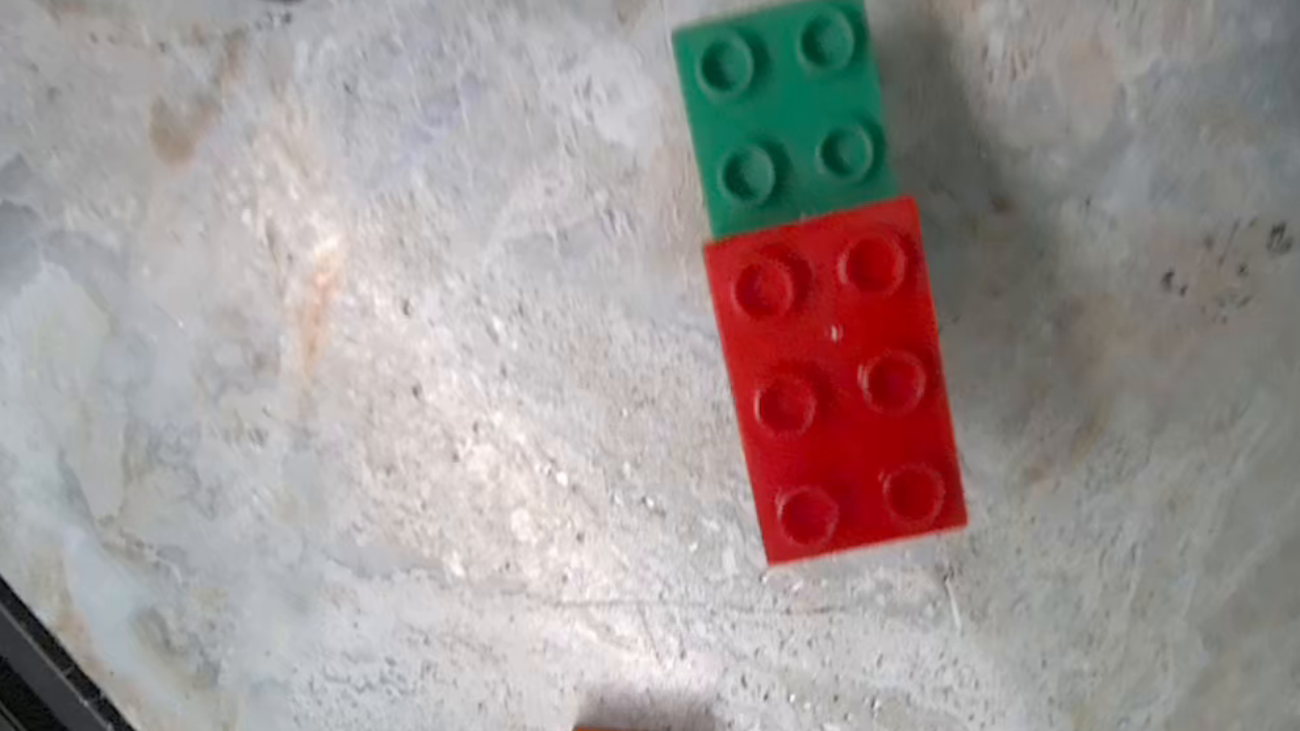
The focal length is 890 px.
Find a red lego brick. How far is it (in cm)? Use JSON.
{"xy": [818, 291], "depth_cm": 13.0}
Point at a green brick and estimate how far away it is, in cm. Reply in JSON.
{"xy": [782, 99], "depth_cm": 14.3}
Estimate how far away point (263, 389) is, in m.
0.194
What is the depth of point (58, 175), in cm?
18.6
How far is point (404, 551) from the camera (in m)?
0.200
